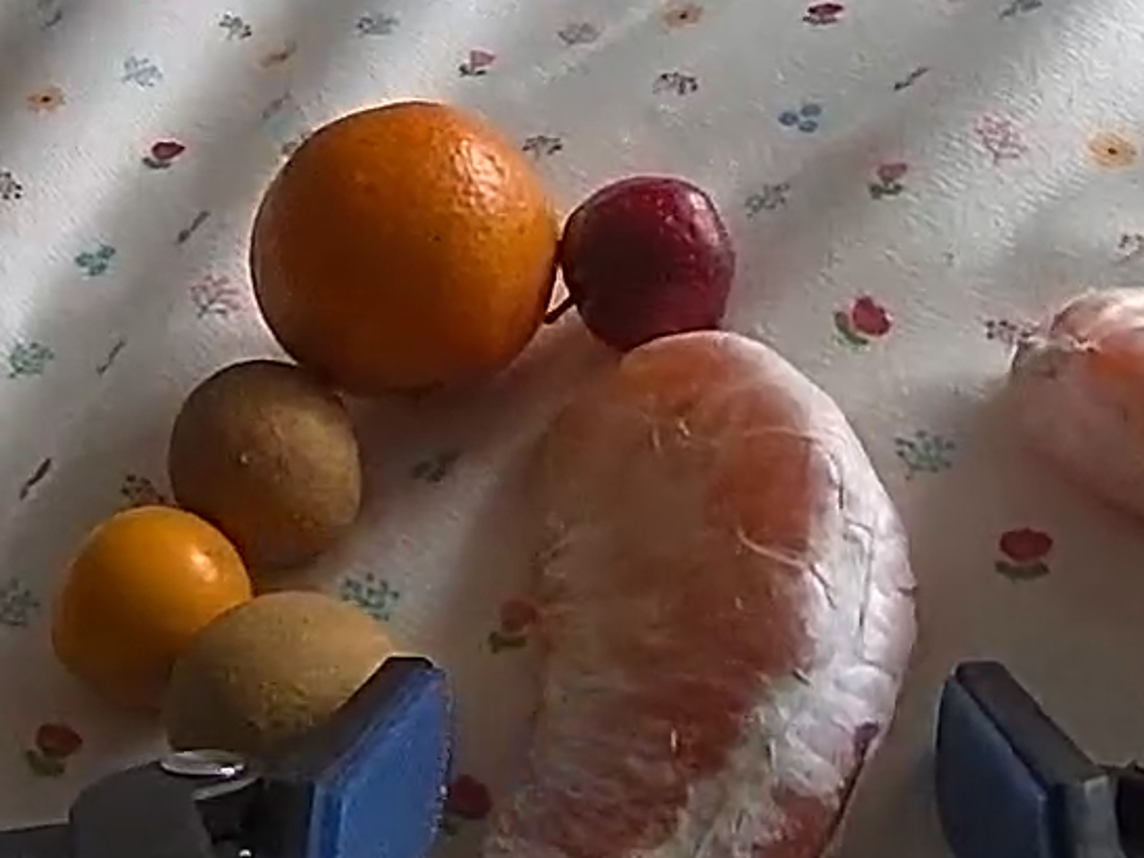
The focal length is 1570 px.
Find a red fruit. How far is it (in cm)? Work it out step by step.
Pixel: (649, 258)
Opposite edges: (564, 279), (728, 238)
Span in pixels = √((728 - 564)² + (279 - 238)²) = 169 px
True span ≈ 2.3 cm
Depth = focal length × true span / span in pixels = 1570 × 2.3 / 169 = 21.4 cm
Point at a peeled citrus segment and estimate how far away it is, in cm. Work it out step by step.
Pixel: (720, 532)
Opposite edges: (543, 668), (882, 732)
Span in pixels = √((882 - 543)² + (732 - 668)²) = 345 px
True span ≈ 3.8 cm
Depth = focal length × true span / span in pixels = 1570 × 3.8 / 345 = 17.3 cm
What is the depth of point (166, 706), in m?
0.17
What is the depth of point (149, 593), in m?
0.18
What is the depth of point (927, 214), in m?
0.23
